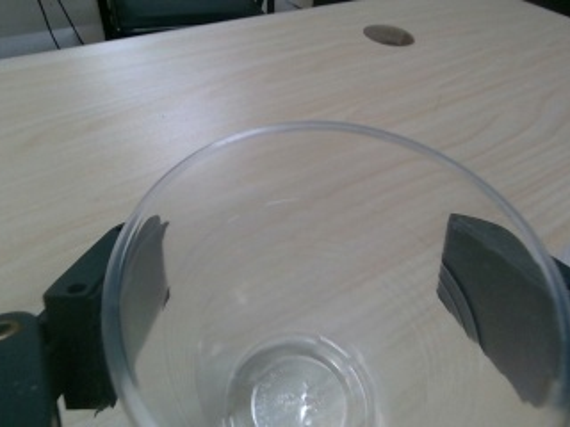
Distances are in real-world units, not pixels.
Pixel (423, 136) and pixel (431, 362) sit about 15.7 centimeters from each other.
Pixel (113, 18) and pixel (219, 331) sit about 98.8 centimeters from each other.
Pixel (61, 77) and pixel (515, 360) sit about 30.1 centimeters from each other.
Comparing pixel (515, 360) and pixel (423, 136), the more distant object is pixel (423, 136).
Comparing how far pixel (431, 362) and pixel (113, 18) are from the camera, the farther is pixel (113, 18).
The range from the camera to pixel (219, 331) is 13.7 centimeters.
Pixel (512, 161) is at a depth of 25.4 centimeters.
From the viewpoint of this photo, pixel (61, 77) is 26.2 centimeters away.
